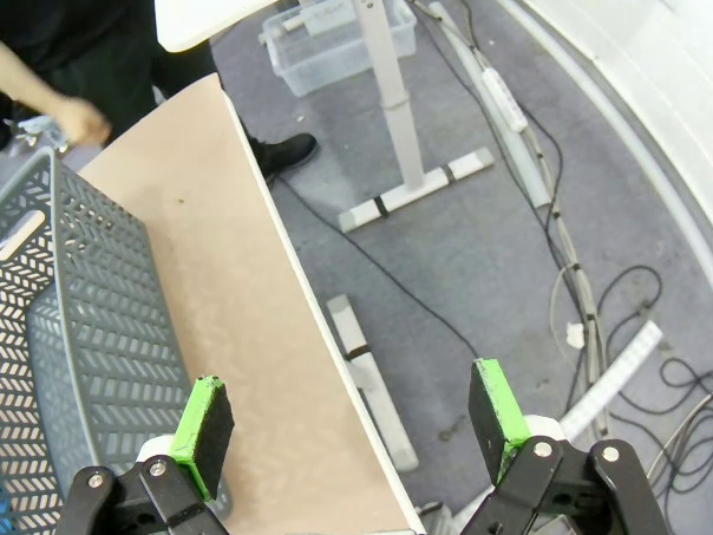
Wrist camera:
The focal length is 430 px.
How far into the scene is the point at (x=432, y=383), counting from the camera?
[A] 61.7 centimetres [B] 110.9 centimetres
B
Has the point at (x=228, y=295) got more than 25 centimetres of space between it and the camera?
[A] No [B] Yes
B
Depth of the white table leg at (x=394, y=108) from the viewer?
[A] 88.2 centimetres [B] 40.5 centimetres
A
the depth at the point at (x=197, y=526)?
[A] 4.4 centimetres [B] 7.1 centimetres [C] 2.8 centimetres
B
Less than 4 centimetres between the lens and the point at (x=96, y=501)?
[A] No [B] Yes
A
